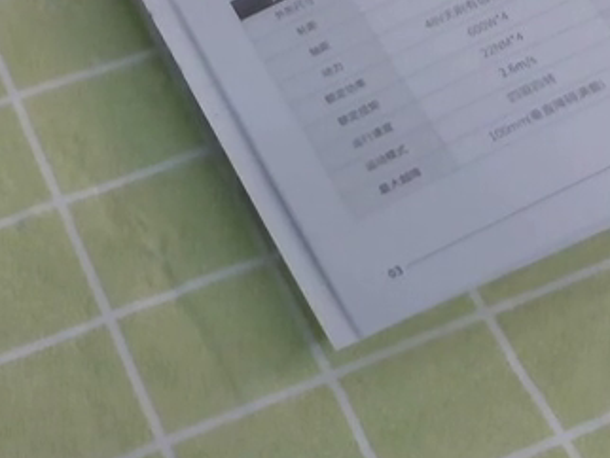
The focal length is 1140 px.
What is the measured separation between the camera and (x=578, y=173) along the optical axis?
13.01 inches

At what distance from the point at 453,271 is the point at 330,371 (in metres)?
0.044

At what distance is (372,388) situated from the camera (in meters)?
0.310

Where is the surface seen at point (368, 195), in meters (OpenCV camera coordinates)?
(0.018, -0.009, 0.330)

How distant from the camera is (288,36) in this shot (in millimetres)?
353

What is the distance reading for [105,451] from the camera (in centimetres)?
29.7

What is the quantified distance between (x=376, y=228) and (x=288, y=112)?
4.6 centimetres

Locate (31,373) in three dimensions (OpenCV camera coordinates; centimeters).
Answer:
(-7.5, 4.0, 30.8)

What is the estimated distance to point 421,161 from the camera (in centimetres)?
33.2

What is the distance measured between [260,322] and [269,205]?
0.113 ft

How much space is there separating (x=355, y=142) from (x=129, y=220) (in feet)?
0.229

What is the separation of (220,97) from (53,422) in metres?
0.110

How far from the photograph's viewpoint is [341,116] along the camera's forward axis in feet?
1.115

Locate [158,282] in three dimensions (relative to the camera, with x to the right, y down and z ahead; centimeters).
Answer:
(-4.2, 1.5, 32.4)

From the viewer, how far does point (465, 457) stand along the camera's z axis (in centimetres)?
30.2

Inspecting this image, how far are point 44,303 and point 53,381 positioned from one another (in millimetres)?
24

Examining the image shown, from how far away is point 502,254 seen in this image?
0.321 metres

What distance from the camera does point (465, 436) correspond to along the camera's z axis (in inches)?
12.00
